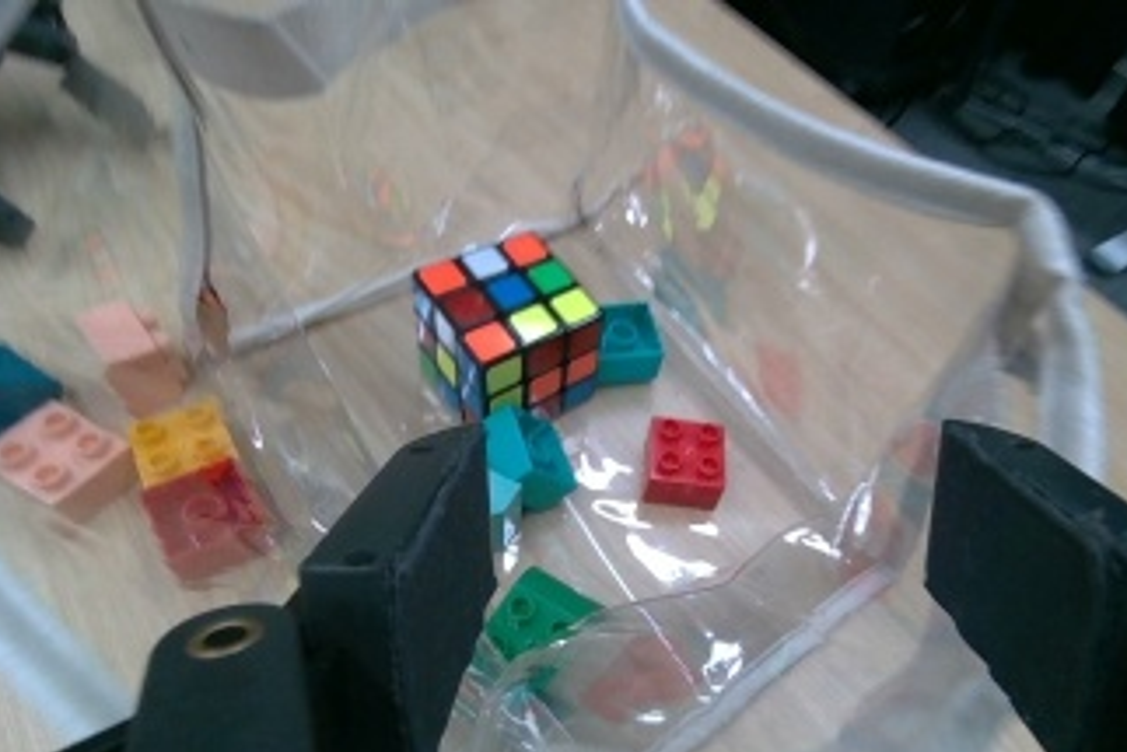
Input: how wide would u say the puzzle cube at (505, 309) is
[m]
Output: 0.074 m.
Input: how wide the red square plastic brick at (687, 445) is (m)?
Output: 0.034 m.
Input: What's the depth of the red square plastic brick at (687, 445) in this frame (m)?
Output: 0.319 m.
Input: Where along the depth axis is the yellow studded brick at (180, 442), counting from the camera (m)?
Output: 0.278 m.
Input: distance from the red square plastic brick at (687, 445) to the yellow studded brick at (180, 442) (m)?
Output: 0.193 m.
